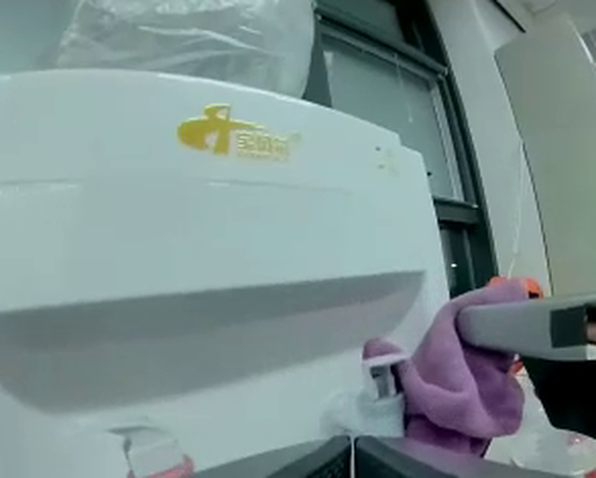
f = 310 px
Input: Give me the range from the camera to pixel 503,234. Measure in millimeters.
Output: 1235 millimeters
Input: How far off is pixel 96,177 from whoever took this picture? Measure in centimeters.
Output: 11.5 centimeters
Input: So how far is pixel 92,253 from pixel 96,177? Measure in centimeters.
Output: 3.0 centimeters
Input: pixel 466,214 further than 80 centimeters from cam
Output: Yes
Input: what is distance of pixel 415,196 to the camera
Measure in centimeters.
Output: 20.9 centimeters
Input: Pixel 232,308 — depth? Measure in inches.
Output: 6.0 inches
